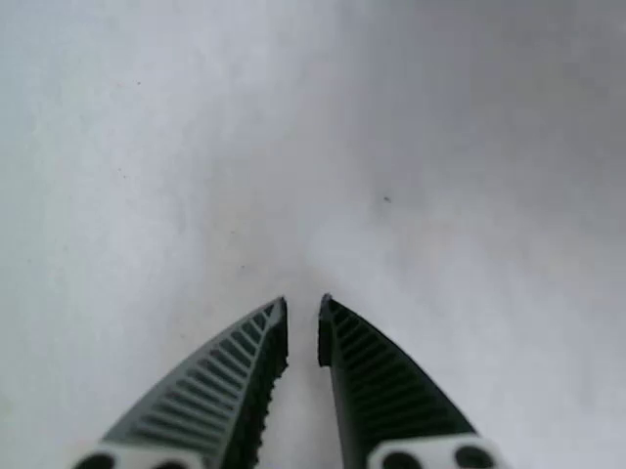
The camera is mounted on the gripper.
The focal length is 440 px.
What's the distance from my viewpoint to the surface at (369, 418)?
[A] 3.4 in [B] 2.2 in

A

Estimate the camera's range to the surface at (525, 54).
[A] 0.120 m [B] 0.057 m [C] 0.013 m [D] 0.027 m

A

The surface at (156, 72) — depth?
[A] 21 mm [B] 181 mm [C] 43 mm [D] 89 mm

B

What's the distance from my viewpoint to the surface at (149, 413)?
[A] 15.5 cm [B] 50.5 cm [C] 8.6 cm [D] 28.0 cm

C

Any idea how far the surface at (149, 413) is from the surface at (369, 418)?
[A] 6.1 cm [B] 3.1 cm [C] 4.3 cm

C

